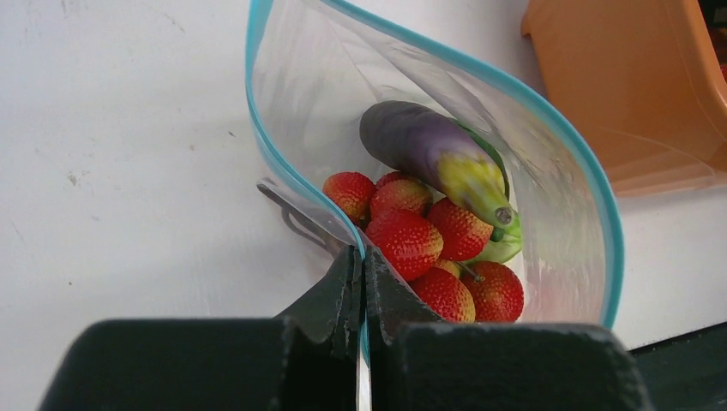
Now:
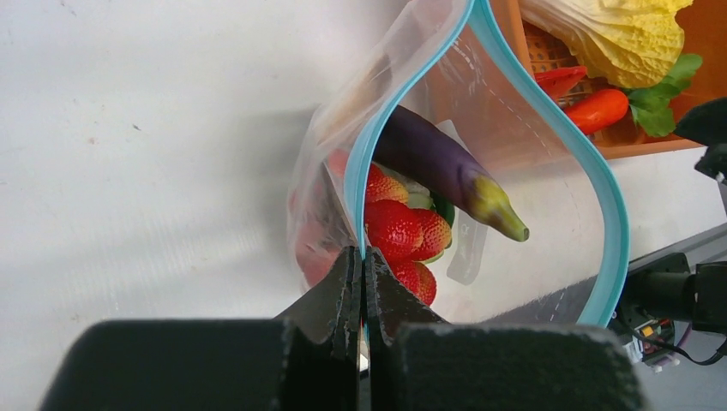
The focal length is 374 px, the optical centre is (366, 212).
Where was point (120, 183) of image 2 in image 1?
[215, 189]
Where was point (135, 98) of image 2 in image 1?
[231, 106]
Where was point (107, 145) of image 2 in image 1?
[205, 153]
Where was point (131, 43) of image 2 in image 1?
[230, 54]
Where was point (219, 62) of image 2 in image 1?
[310, 68]
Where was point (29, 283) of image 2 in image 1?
[135, 283]
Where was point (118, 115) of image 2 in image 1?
[216, 123]
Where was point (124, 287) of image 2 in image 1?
[215, 292]
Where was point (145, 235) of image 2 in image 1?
[236, 242]
